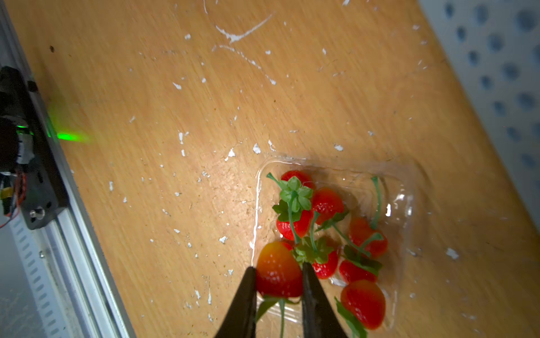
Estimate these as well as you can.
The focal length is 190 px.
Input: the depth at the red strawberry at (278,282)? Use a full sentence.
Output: The camera sees the red strawberry at (278,282) at a depth of 3.2 in.
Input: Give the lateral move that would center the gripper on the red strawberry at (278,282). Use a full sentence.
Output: Centering the tool tip on the red strawberry at (278,282) calls for a sideways translation of 0.1 in right.
